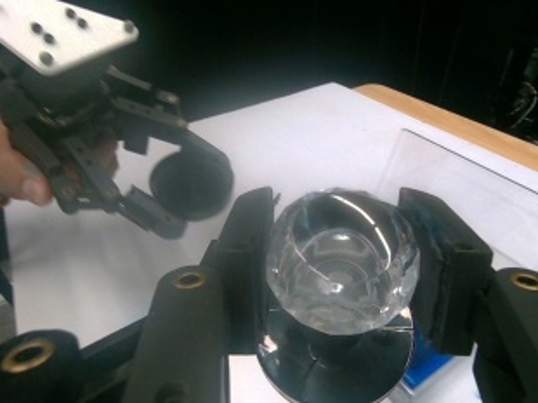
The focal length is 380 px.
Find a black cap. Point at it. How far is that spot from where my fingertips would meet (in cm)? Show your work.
Where the fingertips would meet: at (334, 237), depth ≈ 11.2 cm
Black cap: at (193, 184), depth ≈ 24.0 cm
Forward = object depth − fingertip depth = 24.0 − 11.2 = 12.8 cm
Right of the fingertips ≈ -7.9 cm
Down from the fingertips ≈ -2.4 cm
Distance = √(forward² + right² + down²) = √(12.8² + (-7.9)² + (-2.4)²) = 15.2 cm
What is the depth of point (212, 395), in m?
0.049
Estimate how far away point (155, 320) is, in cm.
6.1
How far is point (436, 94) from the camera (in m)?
1.489
